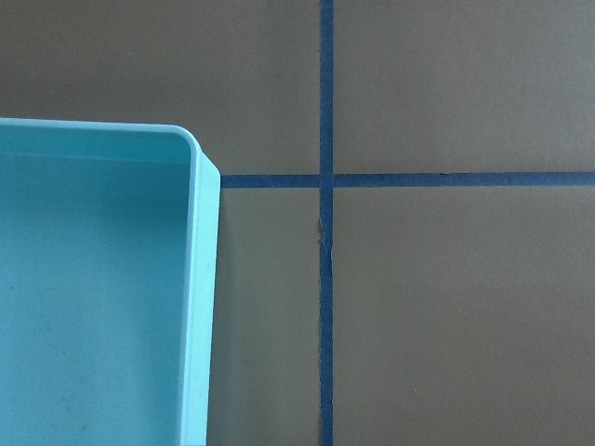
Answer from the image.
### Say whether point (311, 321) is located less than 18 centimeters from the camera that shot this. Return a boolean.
false

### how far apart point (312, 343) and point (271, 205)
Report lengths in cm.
11.3

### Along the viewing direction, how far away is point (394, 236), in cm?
33.5

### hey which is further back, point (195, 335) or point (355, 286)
point (355, 286)

